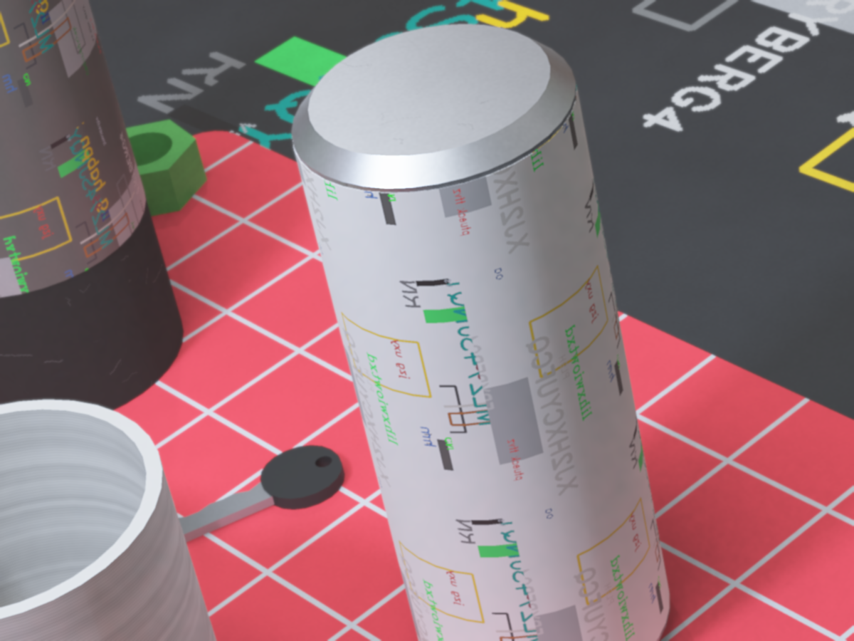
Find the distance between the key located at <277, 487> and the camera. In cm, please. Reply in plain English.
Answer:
Around 64.1 centimeters.
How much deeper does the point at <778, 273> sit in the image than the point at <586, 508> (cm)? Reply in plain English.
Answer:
13.7 centimeters behind.
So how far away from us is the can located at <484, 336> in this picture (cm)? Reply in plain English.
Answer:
I'd estimate 51.3 centimeters.
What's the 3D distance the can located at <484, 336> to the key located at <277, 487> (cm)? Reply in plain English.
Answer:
I get 14.0 centimeters.
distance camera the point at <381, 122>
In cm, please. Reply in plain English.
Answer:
Depth: 50.6 centimeters.
